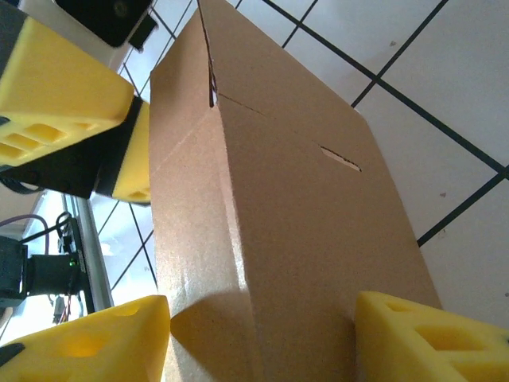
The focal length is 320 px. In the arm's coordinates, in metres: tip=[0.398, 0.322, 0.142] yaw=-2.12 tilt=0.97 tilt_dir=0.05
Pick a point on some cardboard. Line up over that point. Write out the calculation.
Cardboard: at (273, 228)
Spot straight below the gripper: (261, 310)
Error right in the picture ≈ 0.011 m
Error up in the picture ≈ 0.022 m
Picture right, in the arm's axes = (cos(yaw), sin(yaw)) = (cos(-2.12), sin(-2.12)) = (-0.522, -0.853)
Picture up, in the arm's axes = (-sin(yaw), cos(yaw)) = (0.853, -0.522)
Move = error right × picture right + error up × picture up = 0.011 × (-0.522, -0.853) + 0.022 × (0.853, -0.522) = (0.013, -0.021) m
Target = tip + move = (0.398, 0.322) + (0.013, -0.021) = (0.411, 0.301) m
Length of the move = √(0.013² + (-0.021)²) = 0.025 m
Lined up already (within 0.02 m)? 0.025 ≥ 0.02, so no
